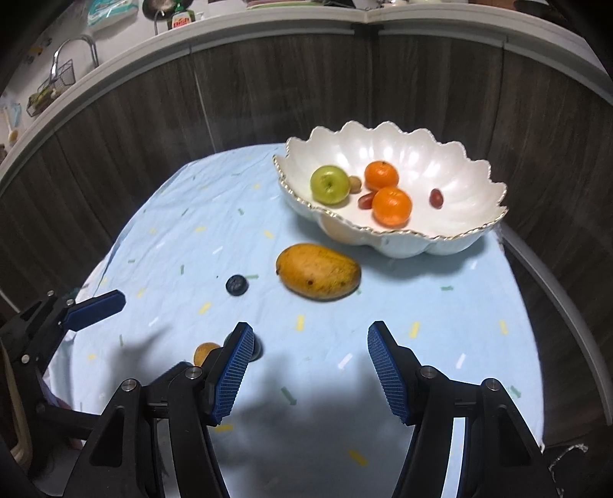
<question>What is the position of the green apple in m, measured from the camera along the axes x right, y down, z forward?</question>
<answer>(0.024, -0.089, 0.260)</answer>
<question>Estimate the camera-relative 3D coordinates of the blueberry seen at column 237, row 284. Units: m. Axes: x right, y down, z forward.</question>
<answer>(-0.069, 0.020, 0.216)</answer>
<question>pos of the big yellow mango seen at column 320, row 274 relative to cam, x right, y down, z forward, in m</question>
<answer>(0.008, 0.008, 0.192)</answer>
